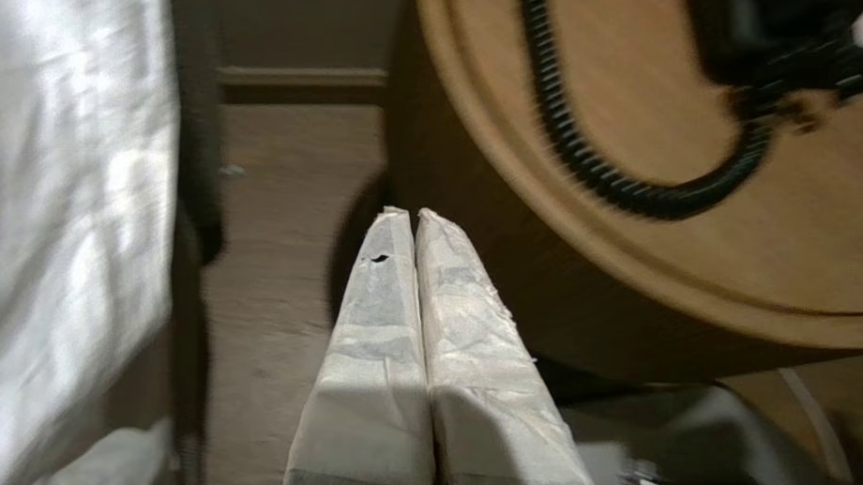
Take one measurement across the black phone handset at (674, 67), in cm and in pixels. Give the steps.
Physical size ≈ 16.5 cm
Endpoints: (532, 67), (857, 67)
Apparent size = 857 - 532 = 325 px
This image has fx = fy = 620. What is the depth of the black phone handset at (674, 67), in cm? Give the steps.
Distance from the camera = focal length · physical size / apparent size = 620 · 16.5 / 325 = 31.5 cm
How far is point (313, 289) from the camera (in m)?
0.881
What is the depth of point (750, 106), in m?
0.319
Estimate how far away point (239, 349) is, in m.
0.852
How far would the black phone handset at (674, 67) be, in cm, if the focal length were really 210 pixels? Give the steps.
Distance from the camera = focal length · physical size / apparent size = 210 · 16.5 / 325 = 10.7 cm
